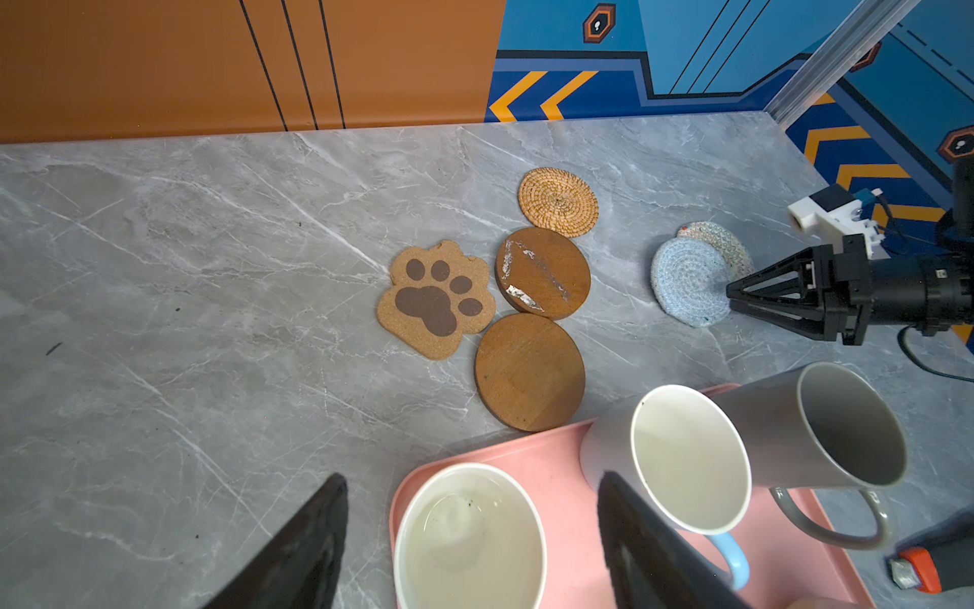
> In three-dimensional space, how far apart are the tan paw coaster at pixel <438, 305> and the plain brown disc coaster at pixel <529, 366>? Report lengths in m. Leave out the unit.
0.107
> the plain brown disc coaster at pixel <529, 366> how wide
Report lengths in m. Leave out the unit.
0.110
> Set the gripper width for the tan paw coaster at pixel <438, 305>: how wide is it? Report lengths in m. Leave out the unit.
0.113
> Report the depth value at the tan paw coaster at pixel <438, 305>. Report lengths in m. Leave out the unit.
0.348
